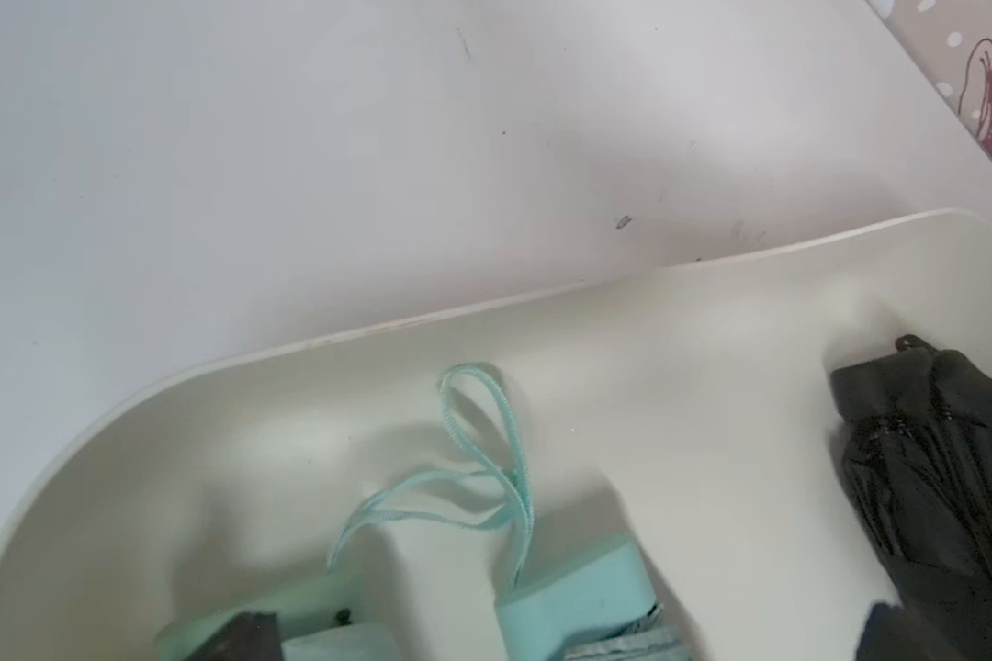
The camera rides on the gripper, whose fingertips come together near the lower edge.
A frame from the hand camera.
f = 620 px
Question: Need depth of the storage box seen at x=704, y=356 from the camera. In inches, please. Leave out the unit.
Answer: 11.0

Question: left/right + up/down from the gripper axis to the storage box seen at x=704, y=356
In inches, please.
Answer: right: 2.3, down: 2.6

